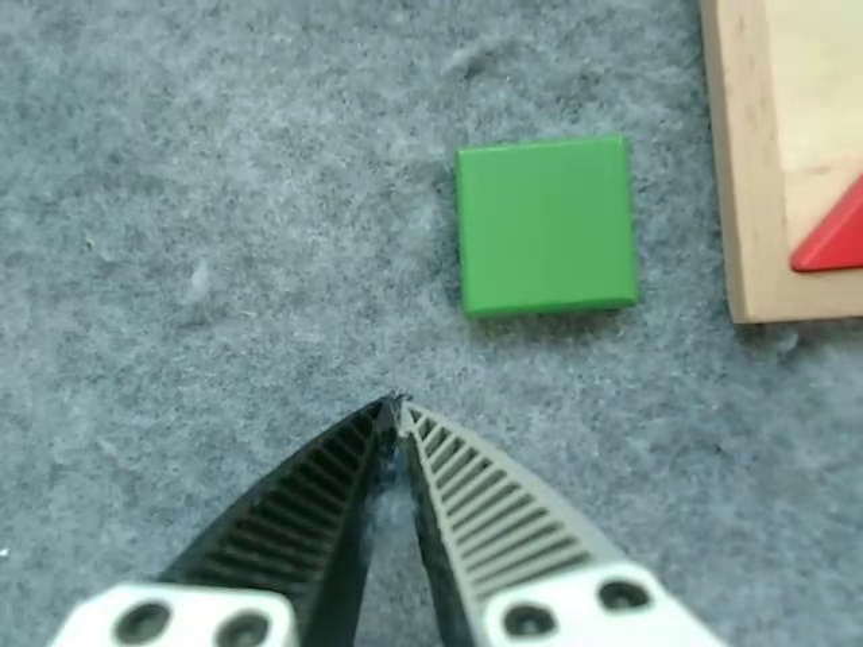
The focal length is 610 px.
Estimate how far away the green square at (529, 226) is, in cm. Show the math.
Real span: about 3.4 cm
Edges: (460, 231), (631, 221)
Span in the image = sqrt((631 - 460)^2 + (231 - 221)^2) = 171 px
Distance = focal length * real span / span in the image = 610 * 3.4 / 171 = 12.1 cm
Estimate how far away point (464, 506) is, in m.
0.094
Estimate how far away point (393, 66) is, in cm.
13.7
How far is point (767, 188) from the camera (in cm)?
11.8
